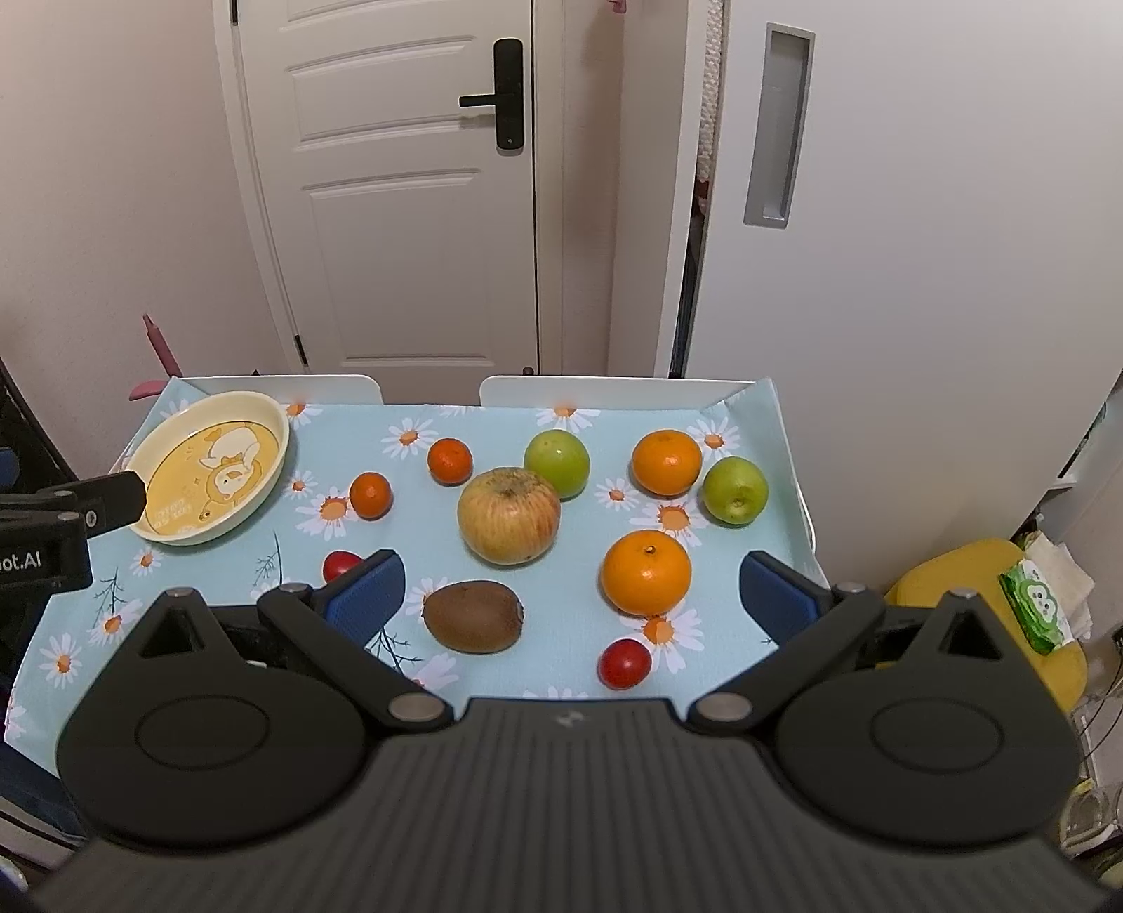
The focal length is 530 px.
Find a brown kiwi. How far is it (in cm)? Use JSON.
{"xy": [474, 616], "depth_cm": 31.6}
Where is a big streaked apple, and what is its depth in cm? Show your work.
Location: (509, 515)
Endpoints: (456, 517), (560, 517)
Size in the image = 560 - 456 = 104 px
True size ≈ 7.3 cm
Distance from the camera = focal length × true size / size in the image = 530 × 7.3 / 104 = 37.2 cm
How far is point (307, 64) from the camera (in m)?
0.944
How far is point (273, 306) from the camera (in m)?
1.401
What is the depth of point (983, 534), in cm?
84.2
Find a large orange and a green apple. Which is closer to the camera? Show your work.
Large orange: at (646, 573), depth ≈ 33.1 cm
Green apple: at (556, 454), depth ≈ 41.0 cm
Compare the depths: 33.1 < 41.0
Closer to the camera: large orange
